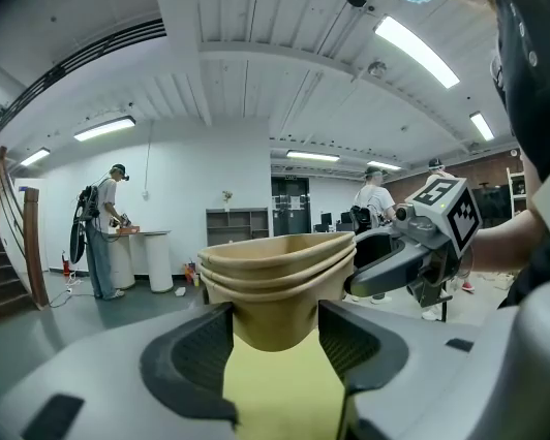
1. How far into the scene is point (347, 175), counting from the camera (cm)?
448.3 cm
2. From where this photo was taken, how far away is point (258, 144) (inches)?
87.5 in
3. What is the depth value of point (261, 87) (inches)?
64.1 in
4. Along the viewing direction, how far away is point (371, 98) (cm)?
168.9 cm
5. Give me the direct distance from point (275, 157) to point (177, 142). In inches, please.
85.4 in
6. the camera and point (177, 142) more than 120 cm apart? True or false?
true
